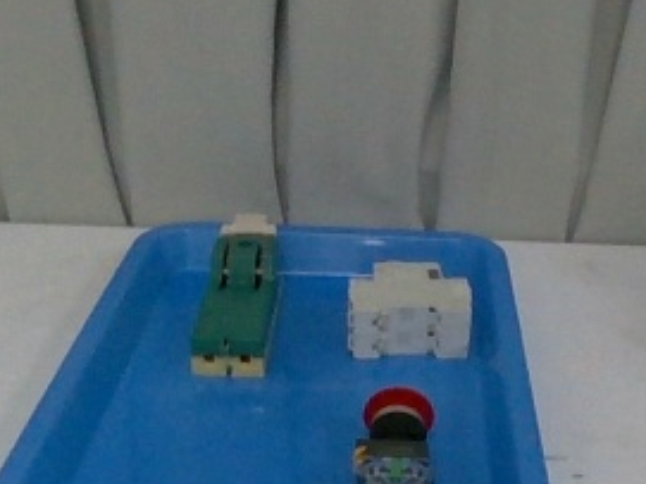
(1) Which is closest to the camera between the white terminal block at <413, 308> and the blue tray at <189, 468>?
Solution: The blue tray
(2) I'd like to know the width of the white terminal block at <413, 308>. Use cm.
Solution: 7.5 cm
